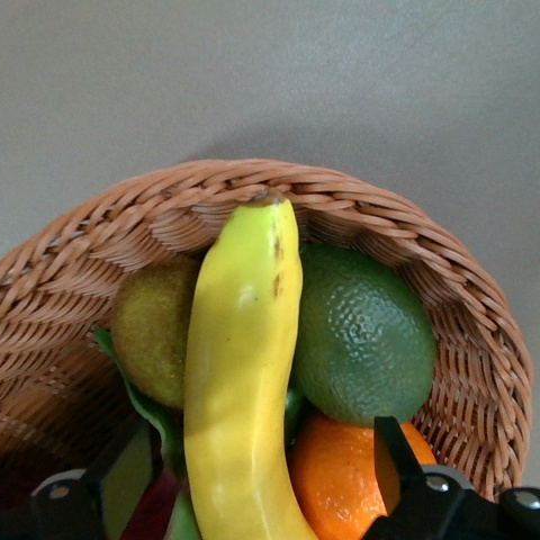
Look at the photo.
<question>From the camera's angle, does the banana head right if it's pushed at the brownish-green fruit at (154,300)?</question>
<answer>No.</answer>
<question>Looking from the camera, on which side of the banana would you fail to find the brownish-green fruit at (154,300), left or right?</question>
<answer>Right.</answer>
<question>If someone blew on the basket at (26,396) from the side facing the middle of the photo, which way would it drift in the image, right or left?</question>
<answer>Left.</answer>
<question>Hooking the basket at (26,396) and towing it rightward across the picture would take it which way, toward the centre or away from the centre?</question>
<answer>Toward the centre.</answer>
